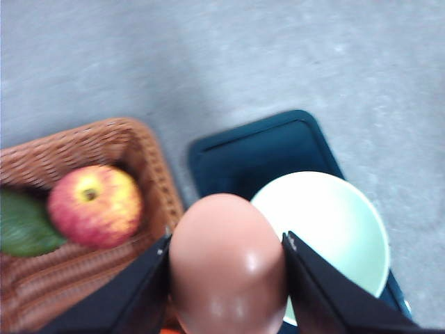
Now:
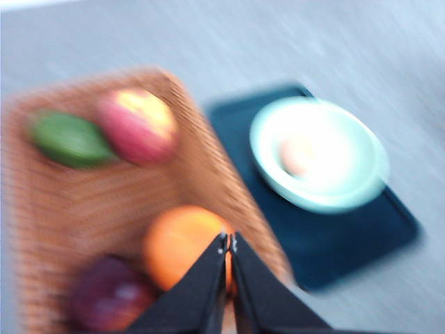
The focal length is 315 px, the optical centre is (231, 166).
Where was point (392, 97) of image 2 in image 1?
[421, 133]
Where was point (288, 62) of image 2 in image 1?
[300, 71]
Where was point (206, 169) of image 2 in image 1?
hidden
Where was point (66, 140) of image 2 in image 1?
[3, 235]
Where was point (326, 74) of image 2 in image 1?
[345, 92]
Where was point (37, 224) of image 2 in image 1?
out of view
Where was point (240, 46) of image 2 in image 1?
[241, 41]
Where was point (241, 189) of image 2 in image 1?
hidden
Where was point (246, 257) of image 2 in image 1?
on the gripper
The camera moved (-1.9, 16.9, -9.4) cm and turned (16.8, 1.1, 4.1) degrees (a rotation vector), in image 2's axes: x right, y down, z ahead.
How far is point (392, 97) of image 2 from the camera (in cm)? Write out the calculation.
Same point in image 1: (421, 133)
Lens distortion: small
Corrected for the turn = (421, 133) rotated by (-16.8, -1.1, -4.1) degrees = (414, 213)
Parallax in y = 213 − 97 = 116 px
Pixels from centre = 213 − 166 = 47 px
Depth = (focal length × move down − pixels from centre × move ahead) ÷ parallax = (315 × 16.9 − 47 × (-9.4)) ÷ 116 = (5323.5 − (-441.8)) ÷ 116 = 5765.3 ÷ 116 = 49.7 cm
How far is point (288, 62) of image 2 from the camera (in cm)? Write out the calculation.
Same point in image 1: (300, 71)
Lens distortion: small
Corrected for the turn = (300, 71) rotated by (-16.8, -1.1, -4.1) degrees = (287, 162)
Parallax in y = 162 − 62 = 100 px
Pixels from centre = 162 − 166 = -4 px
Depth = (focal length × move down − pixels from centre × move ahead) ÷ parallax = (315 × 16.9 − (-4) × (-9.4)) ÷ 100 = (5323.5 − 37.6) ÷ 100 = 5285.9 ÷ 100 = 52.9 cm
